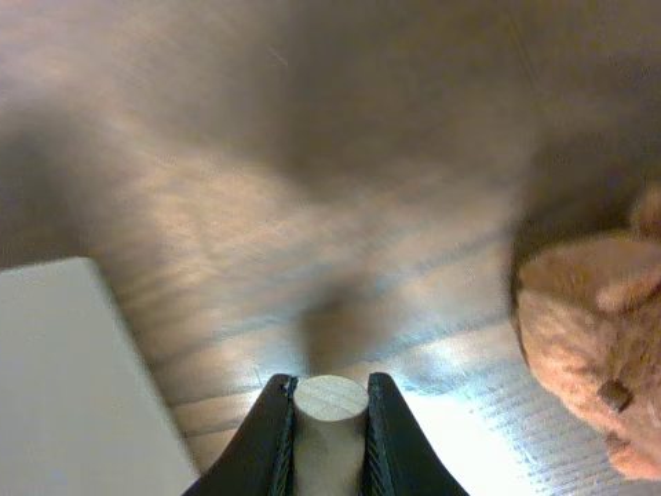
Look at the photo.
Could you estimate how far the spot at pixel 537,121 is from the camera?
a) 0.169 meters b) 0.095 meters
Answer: a)
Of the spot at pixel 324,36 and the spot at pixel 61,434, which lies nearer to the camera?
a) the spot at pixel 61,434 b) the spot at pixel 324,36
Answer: a)
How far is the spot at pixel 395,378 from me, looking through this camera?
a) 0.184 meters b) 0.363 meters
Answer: a)
